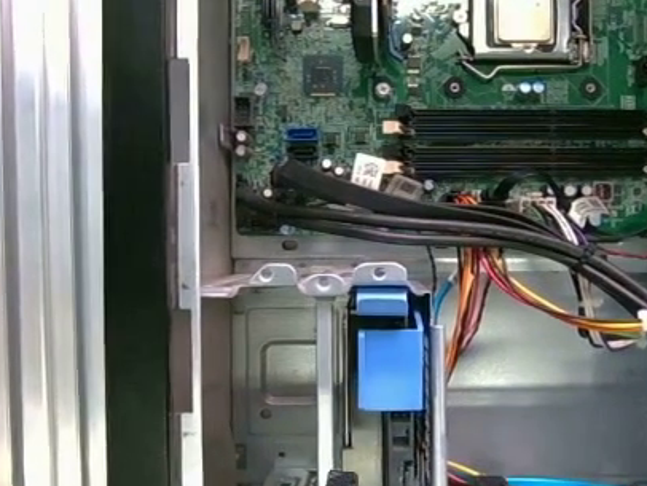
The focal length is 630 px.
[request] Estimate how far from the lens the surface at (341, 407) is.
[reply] 210 mm
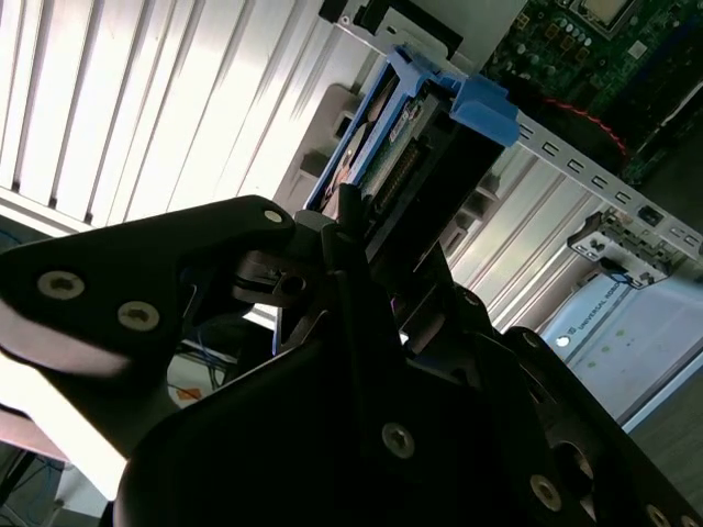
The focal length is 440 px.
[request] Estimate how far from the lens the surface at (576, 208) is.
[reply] 483 mm
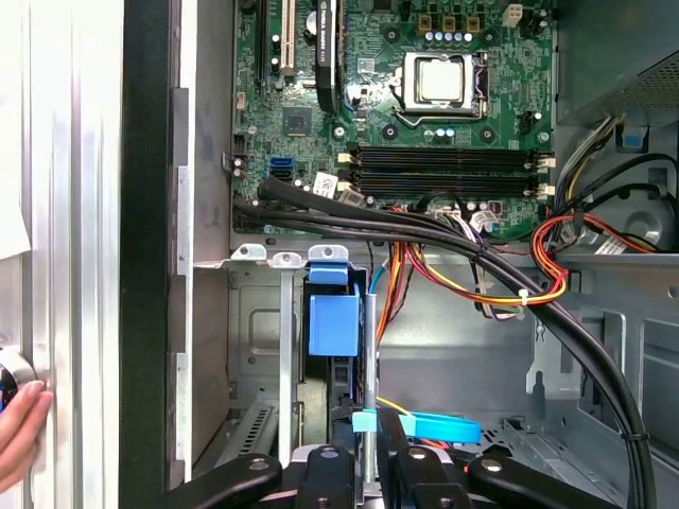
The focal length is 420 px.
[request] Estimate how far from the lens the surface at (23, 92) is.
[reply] 335 mm
